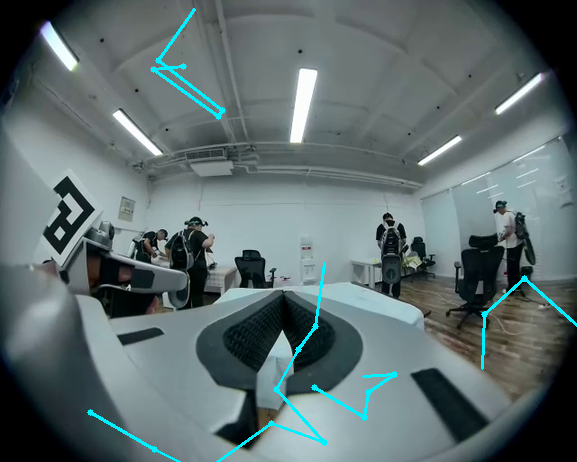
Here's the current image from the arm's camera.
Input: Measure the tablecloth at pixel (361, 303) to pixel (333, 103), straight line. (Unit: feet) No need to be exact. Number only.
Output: 10
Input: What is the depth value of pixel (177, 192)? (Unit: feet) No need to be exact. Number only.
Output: 10
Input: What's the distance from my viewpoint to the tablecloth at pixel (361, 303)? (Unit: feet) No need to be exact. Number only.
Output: 2
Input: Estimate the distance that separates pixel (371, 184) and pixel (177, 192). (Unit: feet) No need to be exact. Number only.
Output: 17
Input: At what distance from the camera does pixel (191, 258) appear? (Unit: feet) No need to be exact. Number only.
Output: 5
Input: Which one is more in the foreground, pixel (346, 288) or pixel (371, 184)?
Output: pixel (346, 288)
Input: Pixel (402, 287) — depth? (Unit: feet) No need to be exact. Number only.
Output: 8
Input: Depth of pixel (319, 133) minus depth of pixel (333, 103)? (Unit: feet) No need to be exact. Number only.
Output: 3
